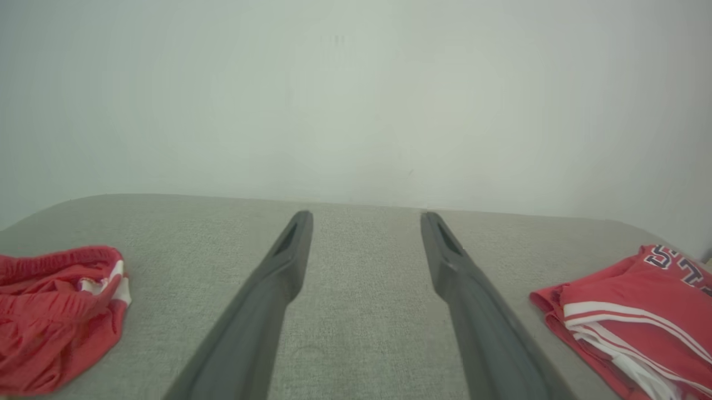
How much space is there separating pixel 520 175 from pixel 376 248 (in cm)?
50.6

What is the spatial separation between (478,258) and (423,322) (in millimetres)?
135

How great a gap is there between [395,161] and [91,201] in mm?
511

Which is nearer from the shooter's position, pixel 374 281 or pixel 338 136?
pixel 374 281

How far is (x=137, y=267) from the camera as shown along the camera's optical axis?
24.2cm

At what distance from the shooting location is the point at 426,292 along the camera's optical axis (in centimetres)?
25.7

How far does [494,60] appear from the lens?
20.15 inches

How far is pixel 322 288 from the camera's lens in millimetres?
246

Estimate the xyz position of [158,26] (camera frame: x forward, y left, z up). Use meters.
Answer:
(0.416, 0.321, 0.297)

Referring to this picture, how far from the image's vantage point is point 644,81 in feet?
1.871

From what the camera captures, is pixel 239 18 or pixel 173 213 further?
pixel 239 18

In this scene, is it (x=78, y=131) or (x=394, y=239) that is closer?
(x=394, y=239)

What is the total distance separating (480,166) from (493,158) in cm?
3.3

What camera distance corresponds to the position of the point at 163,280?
0.232 metres

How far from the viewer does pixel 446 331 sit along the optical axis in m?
0.219

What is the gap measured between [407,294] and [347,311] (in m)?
0.061

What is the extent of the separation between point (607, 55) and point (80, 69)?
100.0 centimetres

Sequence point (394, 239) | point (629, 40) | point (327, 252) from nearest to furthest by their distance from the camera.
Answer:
1. point (327, 252)
2. point (394, 239)
3. point (629, 40)

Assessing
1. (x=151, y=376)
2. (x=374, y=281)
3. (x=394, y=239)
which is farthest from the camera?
(x=394, y=239)

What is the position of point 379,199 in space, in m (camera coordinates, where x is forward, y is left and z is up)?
(0.613, -0.050, 0.025)

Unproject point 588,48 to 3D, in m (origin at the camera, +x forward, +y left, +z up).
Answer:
(0.524, -0.470, 0.331)

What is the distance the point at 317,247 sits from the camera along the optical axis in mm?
299

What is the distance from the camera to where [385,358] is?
195 millimetres
